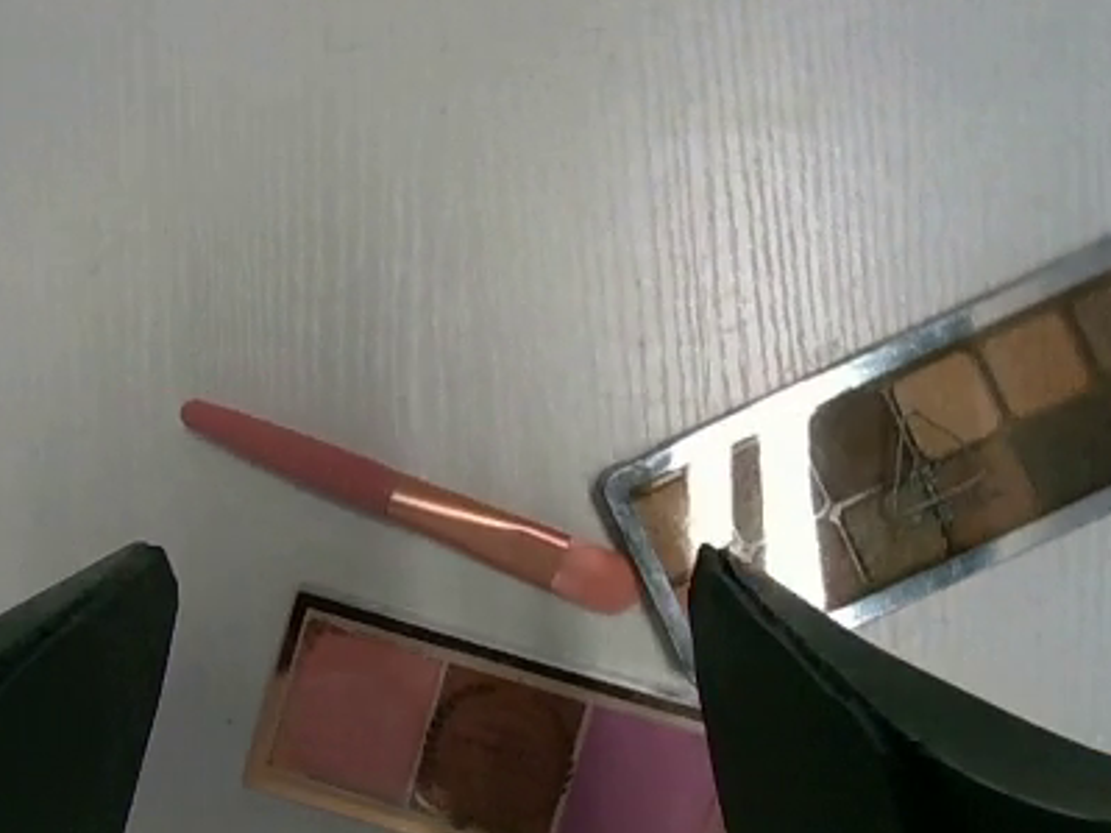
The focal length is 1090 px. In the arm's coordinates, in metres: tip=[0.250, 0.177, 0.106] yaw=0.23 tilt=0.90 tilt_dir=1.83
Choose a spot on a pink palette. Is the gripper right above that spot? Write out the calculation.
Pink palette: at (491, 748)
Spot straight below the gripper: (463, 533)
Gap right in the image ~ 0.006 m
Gap up in the image ~ -0.048 m
Image right, in the arm's axes = (cos(yaw), sin(yaw)) = (cos(0.23), sin(0.23)) = (0.974, 0.228)
Image up, in the arm's axes = (-sin(yaw), cos(yaw)) = (-0.228, 0.974)
Move = gap right * image right + gap up * image up = 0.006 * (0.974, 0.228) + (-0.048) * (-0.228, 0.974) = (0.017, -0.045) m
Goal = tip + move = (0.250, 0.177) + (0.017, -0.045) = (0.267, 0.132) m
Distance to move = sqrt(0.017**2 + (-0.045)**2) = 0.048 m
Lined up (within 0.02 m)? 0.048 >= 0.02, so no
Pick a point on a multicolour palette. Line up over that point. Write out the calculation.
Multicolour palette: at (934, 424)
Spot straight below the gripper: (463, 533)
Gap right in the image ~ 0.101 m
Gap up in the image ~ 0.024 m
Image right, in the arm's axes = (cos(yaw), sin(yaw)) = (cos(0.23), sin(0.23)) = (0.974, 0.228)
Image up, in the arm's axes = (-sin(yaw), cos(yaw)) = (-0.228, 0.974)
Move = gap right * image right + gap up * image up = 0.101 * (0.974, 0.228) + 0.024 * (-0.228, 0.974) = (0.093, 0.046) m
Goal = tip + move = (0.250, 0.177) + (0.093, 0.046) = (0.343, 0.223) m
Distance to move = sqrt(0.093**2 + 0.046**2) = 0.104 m
Lined up before the move (within 0.02 m)? 0.104 >= 0.02, so no
